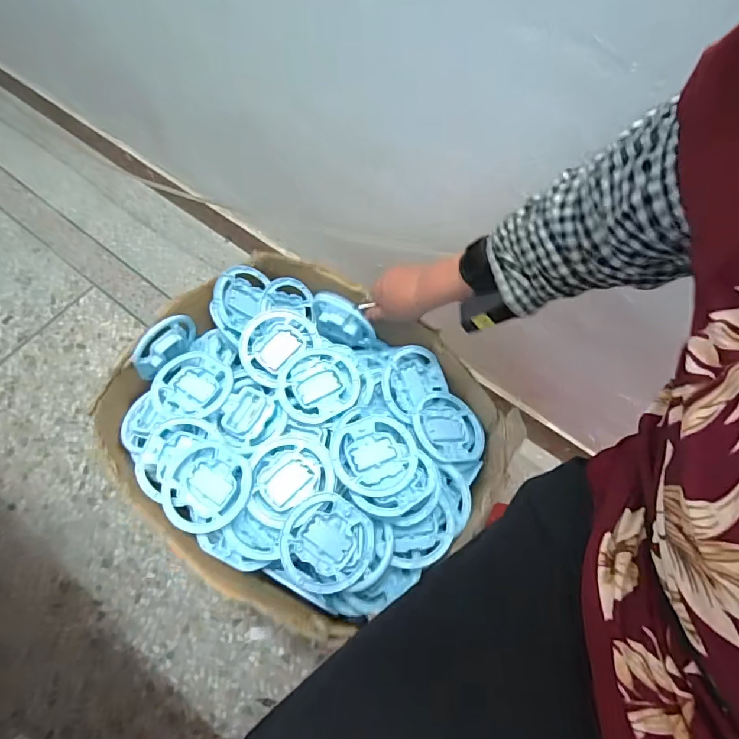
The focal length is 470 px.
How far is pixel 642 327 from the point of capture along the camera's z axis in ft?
2.226

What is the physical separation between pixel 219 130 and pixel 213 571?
2.841 ft

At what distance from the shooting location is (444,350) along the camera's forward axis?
0.623 meters

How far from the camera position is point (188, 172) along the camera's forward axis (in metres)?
1.102

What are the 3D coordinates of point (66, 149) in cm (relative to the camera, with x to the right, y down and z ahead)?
(-85.7, -62.1, 131.5)

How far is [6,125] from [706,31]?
1.730m

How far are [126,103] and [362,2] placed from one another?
0.759 meters

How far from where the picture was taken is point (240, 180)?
103.9 centimetres

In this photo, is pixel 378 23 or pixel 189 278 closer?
pixel 378 23

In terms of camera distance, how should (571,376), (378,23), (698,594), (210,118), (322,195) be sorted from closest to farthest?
(698,594) < (378,23) < (571,376) < (322,195) < (210,118)

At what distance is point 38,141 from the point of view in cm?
133.6

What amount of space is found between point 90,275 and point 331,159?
76.5 centimetres

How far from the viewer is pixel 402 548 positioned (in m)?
0.554

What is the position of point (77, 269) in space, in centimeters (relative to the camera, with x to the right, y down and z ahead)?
(-74.2, -25.3, 118.2)

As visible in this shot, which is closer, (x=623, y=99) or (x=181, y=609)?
(x=623, y=99)

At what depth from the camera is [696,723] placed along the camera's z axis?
22.5cm

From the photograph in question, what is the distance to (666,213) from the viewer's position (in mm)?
266

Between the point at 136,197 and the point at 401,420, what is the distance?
1099 millimetres

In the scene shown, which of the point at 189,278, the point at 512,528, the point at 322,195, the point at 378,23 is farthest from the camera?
the point at 189,278

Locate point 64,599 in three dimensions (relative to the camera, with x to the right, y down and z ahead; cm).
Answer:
(-56.9, 42.8, 86.6)

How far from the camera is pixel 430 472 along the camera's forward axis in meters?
0.579

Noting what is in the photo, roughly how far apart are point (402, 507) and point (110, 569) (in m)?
0.684
